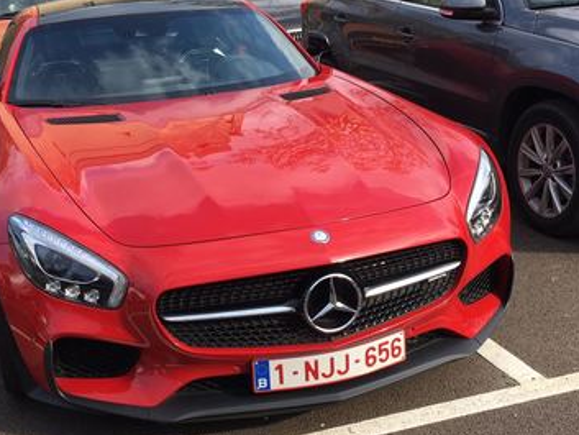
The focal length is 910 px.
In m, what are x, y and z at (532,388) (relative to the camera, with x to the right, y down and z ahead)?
(0.97, 0.68, 3.65)

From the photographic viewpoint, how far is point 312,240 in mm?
3148

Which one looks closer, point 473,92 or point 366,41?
point 473,92

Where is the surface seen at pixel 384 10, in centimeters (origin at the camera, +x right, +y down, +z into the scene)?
(68, -148, 660)

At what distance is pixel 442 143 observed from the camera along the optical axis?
3870mm

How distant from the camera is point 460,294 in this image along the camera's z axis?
11.4ft

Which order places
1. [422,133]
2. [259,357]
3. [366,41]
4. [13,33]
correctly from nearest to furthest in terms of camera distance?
[259,357] < [422,133] < [13,33] < [366,41]

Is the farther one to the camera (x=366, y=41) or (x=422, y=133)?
(x=366, y=41)

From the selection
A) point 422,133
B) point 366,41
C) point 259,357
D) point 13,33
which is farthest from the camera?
point 366,41

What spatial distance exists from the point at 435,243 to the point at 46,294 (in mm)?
1394

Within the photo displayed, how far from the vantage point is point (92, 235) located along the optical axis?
10.4ft

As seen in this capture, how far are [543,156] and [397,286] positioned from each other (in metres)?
2.36

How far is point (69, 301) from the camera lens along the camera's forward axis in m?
3.10

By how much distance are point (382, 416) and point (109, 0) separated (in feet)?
9.91

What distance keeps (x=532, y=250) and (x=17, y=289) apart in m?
3.01

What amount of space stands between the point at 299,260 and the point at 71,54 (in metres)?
2.20

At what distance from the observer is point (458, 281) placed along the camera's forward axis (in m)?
3.43

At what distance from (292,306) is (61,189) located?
1.02 meters

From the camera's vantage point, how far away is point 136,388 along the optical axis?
124 inches

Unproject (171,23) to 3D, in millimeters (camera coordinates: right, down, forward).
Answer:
(-632, -1034, 4912)

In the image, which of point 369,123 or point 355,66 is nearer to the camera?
point 369,123

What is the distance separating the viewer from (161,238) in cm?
314

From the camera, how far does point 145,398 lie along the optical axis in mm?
3117
